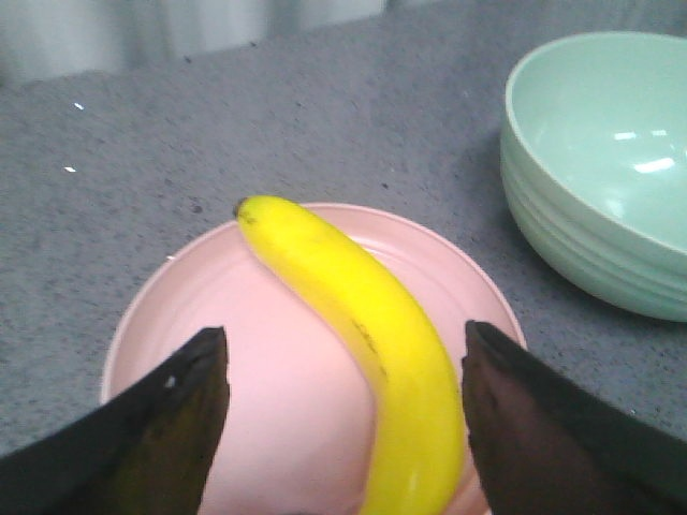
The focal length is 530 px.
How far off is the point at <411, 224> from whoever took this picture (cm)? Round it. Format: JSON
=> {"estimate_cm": 31}
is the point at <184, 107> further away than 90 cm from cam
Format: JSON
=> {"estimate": false}
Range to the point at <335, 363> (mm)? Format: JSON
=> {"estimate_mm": 277}
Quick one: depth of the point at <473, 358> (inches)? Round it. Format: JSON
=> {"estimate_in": 4}
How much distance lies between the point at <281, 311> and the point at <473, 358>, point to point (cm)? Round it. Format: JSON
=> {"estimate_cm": 20}
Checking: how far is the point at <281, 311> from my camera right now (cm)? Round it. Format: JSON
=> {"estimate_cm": 30}
